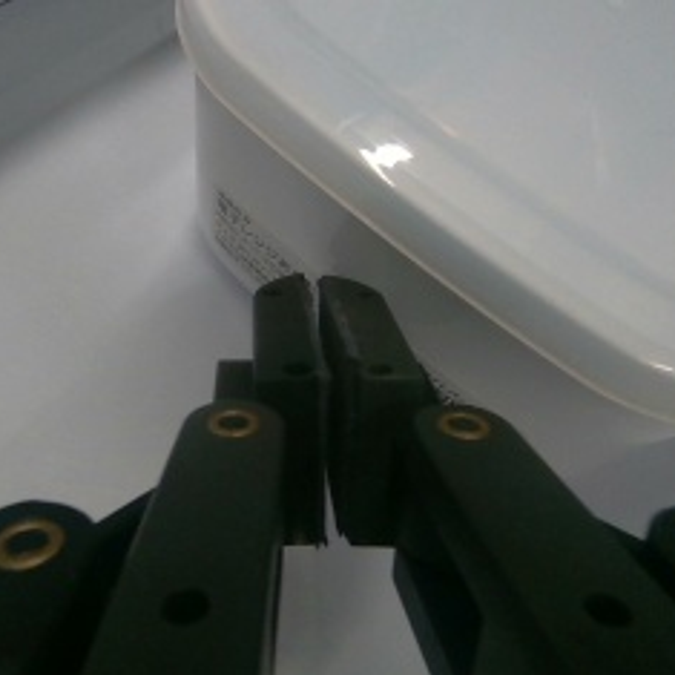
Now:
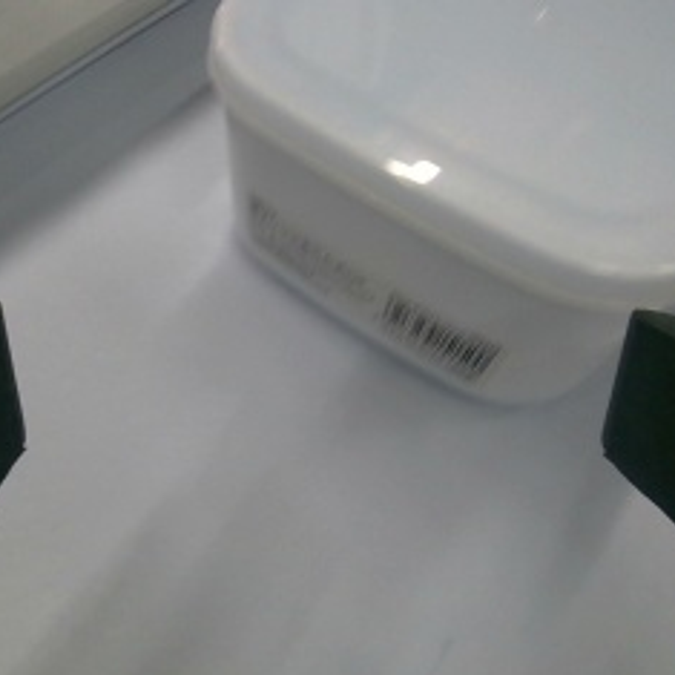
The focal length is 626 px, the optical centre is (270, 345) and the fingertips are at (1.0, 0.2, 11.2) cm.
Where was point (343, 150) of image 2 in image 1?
[327, 139]
